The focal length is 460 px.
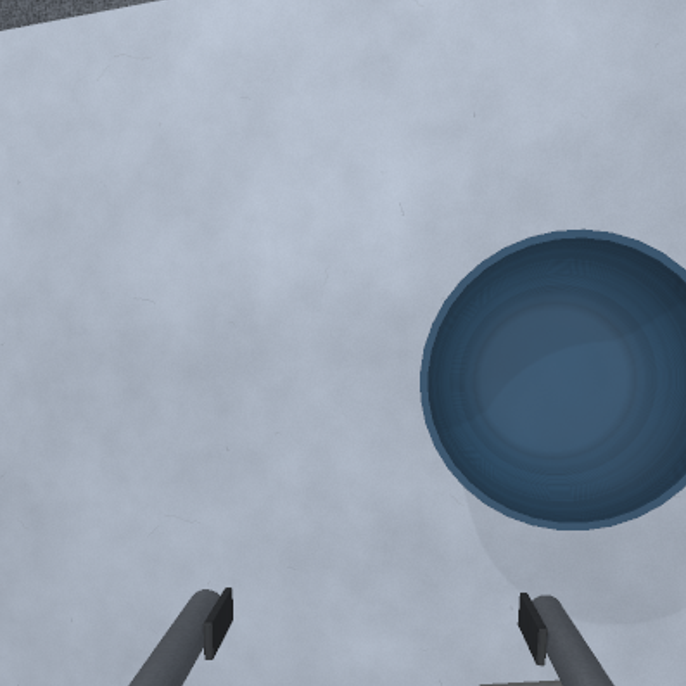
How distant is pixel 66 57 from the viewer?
0.248 metres

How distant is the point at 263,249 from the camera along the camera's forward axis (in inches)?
8.76

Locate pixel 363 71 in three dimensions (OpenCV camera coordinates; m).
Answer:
(0.011, -0.118, 0.218)

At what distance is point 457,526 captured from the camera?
0.196m

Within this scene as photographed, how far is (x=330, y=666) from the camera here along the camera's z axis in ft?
0.668

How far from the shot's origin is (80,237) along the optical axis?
241mm

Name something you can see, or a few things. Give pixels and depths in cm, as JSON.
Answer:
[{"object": "bowl", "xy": [576, 381], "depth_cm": 18.7}]

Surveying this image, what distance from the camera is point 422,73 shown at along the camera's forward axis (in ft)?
0.699

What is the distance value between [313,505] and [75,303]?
15.3 centimetres

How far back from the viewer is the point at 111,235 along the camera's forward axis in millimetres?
238

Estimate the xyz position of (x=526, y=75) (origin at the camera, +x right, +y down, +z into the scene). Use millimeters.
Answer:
(80, -112, 204)

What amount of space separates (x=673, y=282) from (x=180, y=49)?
9.31 inches

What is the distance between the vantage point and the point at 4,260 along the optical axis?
24.9 cm
